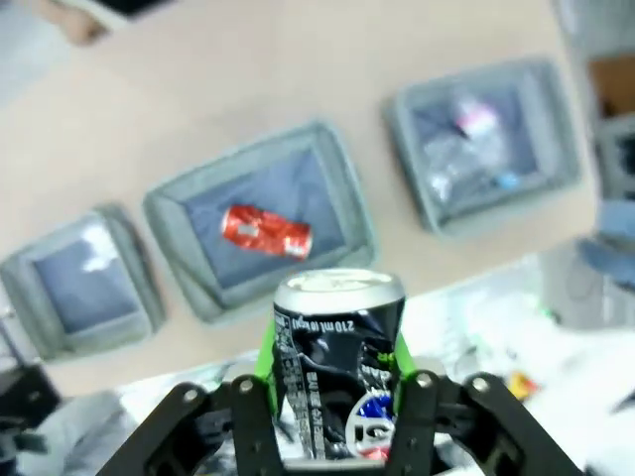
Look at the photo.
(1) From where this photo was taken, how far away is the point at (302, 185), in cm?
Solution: Approximately 53.2 centimeters.
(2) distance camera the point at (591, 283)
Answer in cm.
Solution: About 152.0 centimeters from the camera.
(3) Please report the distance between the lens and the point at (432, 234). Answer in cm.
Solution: It's about 56.3 centimeters away.
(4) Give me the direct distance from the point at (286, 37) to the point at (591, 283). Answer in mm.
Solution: Looks like 1883 millimeters.
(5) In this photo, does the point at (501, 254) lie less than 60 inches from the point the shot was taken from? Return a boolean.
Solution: True
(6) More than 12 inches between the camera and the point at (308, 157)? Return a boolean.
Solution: True
